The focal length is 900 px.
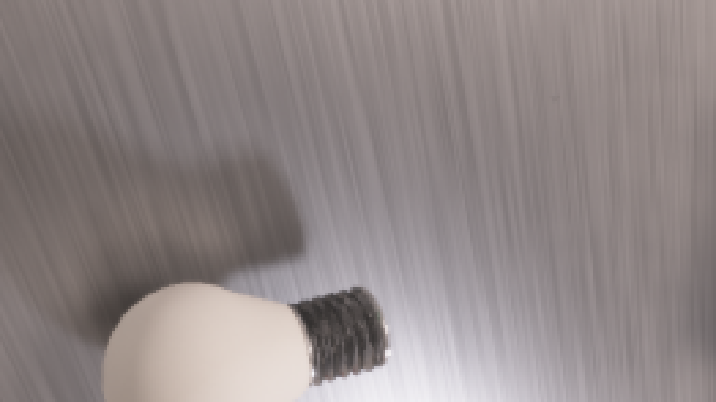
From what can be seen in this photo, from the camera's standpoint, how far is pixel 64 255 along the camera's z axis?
0.539 feet

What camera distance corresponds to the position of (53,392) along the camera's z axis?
0.576ft

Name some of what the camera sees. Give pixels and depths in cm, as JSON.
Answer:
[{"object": "bulb", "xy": [228, 365], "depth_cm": 15.4}]

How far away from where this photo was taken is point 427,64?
0.183 meters

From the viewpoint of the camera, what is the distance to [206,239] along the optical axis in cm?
17.7

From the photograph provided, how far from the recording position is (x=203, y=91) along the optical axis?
0.163 meters

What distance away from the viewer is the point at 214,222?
176 millimetres

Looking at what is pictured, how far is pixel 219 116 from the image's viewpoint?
0.167m
